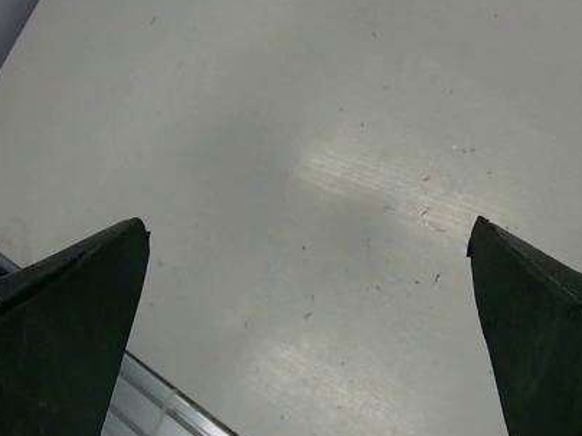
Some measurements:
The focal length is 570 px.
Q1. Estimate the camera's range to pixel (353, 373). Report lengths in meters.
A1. 0.440m.

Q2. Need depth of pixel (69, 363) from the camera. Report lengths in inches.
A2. 4.5in.

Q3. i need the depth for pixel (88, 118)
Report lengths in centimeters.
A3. 64.7cm.

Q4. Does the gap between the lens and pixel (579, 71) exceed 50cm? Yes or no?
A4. No.

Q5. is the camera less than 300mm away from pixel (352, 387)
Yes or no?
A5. No.

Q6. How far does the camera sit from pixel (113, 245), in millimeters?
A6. 134mm.

